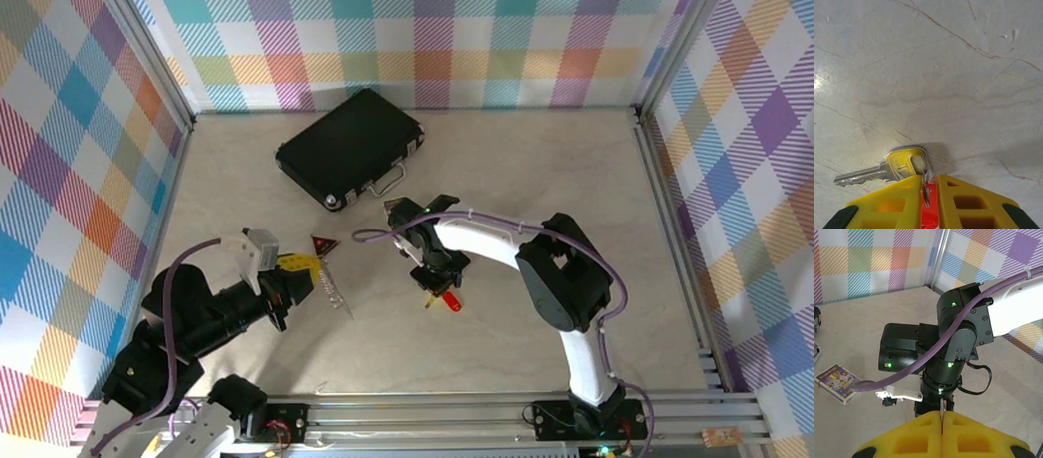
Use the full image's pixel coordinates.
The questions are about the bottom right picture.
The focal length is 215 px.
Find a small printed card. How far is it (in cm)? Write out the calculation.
Position in the image: (835, 383)
Edge pixels: (829, 393), (846, 370)
Apparent size = sqrt((846 - 829)^2 + (393 - 370)^2) = 29 px
Actual size ≈ 6.2 cm
Distance = focal length * actual size / apparent size = 215 * 6.2 / 29 = 46.0 cm
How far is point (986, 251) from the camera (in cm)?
84.2
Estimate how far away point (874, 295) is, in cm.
80.4
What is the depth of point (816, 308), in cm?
53.7
